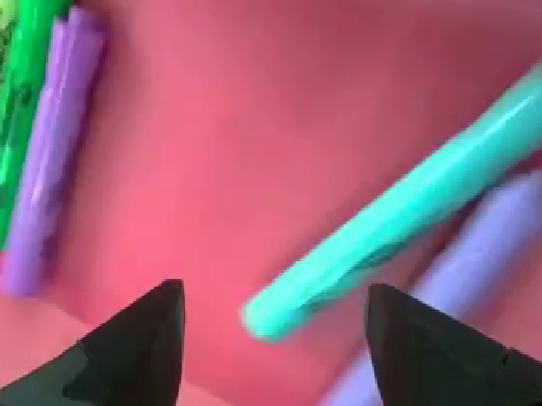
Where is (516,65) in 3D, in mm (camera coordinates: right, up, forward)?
(71, 40, 150)

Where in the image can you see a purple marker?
(443,303)

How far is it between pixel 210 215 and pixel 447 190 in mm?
85

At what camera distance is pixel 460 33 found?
153 millimetres

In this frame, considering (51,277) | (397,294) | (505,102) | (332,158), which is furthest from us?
(51,277)

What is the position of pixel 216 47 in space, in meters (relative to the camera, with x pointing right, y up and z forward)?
(-0.019, 0.055, 0.177)

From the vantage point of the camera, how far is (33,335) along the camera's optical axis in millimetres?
218

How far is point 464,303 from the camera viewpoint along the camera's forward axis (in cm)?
15.8

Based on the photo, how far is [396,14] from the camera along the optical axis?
157 millimetres

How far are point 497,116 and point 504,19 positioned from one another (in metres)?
0.029

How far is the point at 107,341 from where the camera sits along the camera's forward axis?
72mm

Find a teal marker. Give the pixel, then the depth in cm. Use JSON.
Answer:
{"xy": [419, 193], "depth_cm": 15.2}

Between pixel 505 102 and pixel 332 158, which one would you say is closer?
pixel 505 102

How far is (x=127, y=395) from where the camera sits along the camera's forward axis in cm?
6.3

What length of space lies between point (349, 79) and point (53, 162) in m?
0.118

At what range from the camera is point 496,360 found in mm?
73

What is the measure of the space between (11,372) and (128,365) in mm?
179

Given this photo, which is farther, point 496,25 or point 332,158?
point 332,158

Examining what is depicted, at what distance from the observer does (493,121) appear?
14.5 cm
